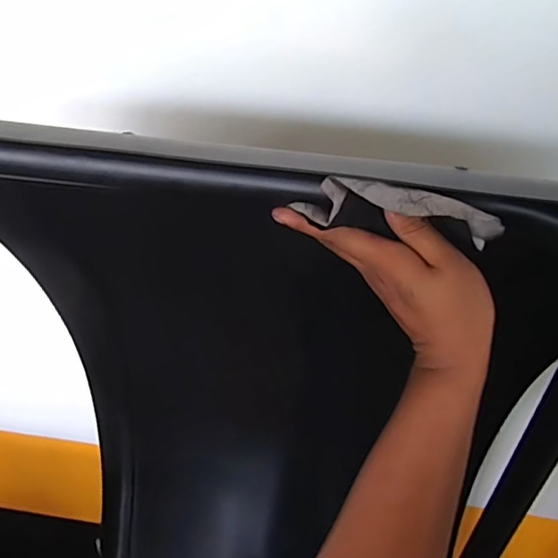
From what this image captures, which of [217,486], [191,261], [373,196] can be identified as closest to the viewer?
[373,196]

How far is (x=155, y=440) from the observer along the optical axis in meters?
0.917

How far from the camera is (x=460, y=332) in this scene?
327 mm

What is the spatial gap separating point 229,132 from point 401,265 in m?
0.397

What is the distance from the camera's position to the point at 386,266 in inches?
13.20

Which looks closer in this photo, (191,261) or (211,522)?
(191,261)

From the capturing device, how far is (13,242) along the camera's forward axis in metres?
0.514

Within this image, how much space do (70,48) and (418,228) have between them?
0.860 m

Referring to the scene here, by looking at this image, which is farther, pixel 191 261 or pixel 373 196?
pixel 191 261

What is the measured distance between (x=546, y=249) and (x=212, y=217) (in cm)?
56.0

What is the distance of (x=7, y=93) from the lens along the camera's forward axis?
0.954 meters

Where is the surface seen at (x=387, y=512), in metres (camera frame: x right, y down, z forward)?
(0.068, 0.146, 0.316)

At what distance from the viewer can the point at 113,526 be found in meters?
0.895

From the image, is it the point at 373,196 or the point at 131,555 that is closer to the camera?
the point at 373,196

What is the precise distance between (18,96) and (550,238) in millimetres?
963

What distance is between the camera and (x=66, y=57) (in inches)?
36.77

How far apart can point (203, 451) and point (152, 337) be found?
245 mm

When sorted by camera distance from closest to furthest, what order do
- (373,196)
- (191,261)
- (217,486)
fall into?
(373,196) → (191,261) → (217,486)

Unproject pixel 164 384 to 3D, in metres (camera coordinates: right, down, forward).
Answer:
(-0.206, 0.189, 0.913)

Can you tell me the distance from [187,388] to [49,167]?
1.997ft

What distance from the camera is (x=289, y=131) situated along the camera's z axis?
0.650 metres

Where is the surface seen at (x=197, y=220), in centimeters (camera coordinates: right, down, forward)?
(-13.5, -9.7, 83.2)

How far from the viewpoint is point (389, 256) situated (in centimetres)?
33.3
